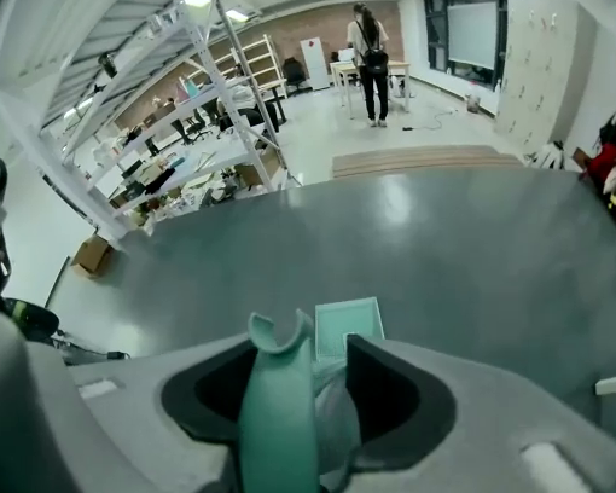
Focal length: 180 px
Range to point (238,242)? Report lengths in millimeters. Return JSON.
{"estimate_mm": 1031}
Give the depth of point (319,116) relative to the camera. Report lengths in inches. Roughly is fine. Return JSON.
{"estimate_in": 113}
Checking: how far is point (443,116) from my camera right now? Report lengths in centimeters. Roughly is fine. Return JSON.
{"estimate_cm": 204}
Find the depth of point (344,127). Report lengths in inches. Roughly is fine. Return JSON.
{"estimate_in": 92}
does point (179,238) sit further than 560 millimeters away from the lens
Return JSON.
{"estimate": true}
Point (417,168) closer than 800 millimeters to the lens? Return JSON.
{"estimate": false}
